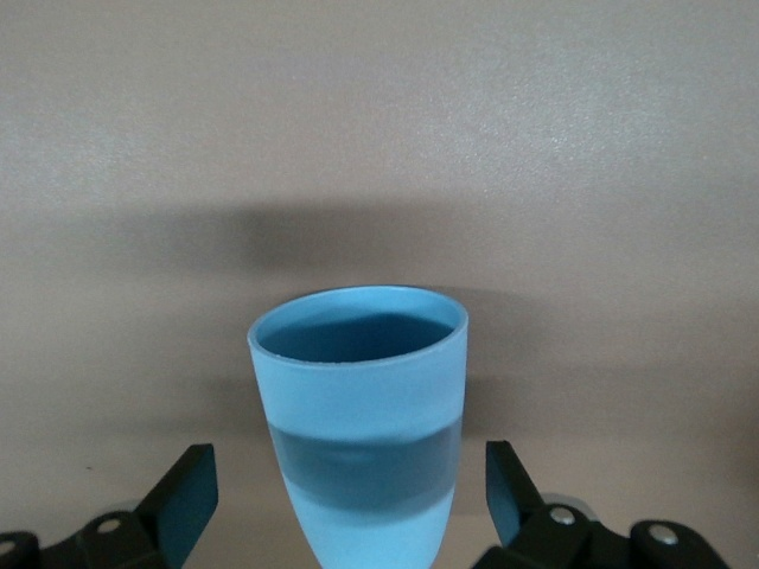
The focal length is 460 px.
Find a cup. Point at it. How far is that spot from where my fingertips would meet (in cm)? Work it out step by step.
Where the fingertips would meet: at (352, 453), depth ≈ 16.4 cm
Cup: at (359, 366), depth ≈ 14.2 cm
Forward = object depth - fingertip depth = 14.2 - 16.4 = -2.2 cm
Right of the fingertips ≈ 0.4 cm
Down from the fingertips ≈ -3.5 cm
Distance = sqrt(forward^2 + right^2 + down^2) = sqrt((-2.2)^2 + 0.4^2 + (-3.5)^2) = 4.2 cm
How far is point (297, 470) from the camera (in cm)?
16.3
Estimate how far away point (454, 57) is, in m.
0.18
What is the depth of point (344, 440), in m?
0.15
